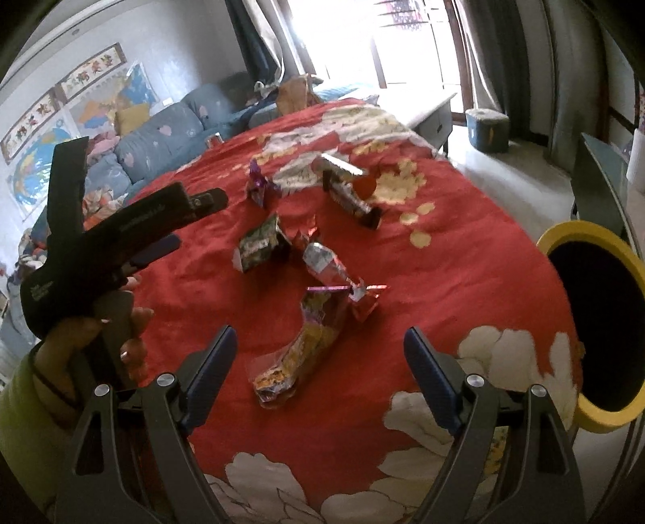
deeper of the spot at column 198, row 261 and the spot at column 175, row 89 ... The spot at column 175, row 89
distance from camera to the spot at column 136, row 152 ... 173.0 cm
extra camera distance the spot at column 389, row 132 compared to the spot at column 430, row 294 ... 17.3 cm
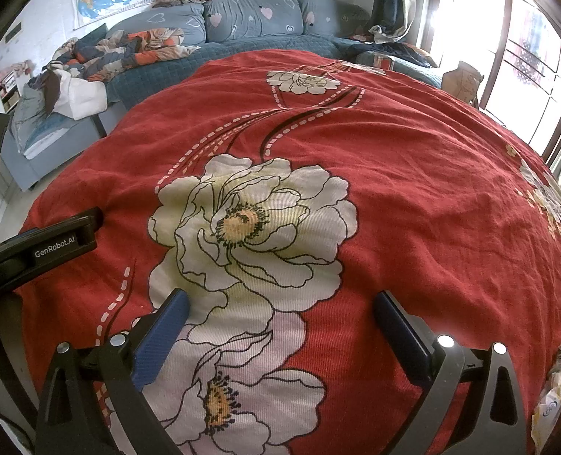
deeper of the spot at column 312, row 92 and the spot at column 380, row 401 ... The spot at column 312, row 92
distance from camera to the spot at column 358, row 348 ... 8.4 cm
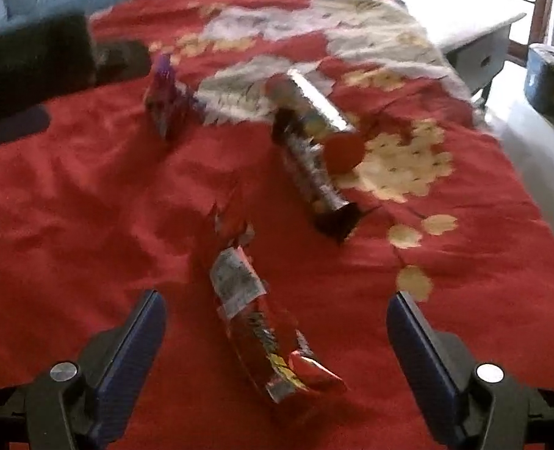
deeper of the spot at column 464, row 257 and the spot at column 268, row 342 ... The spot at column 464, row 257
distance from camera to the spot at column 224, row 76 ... 29.7 cm
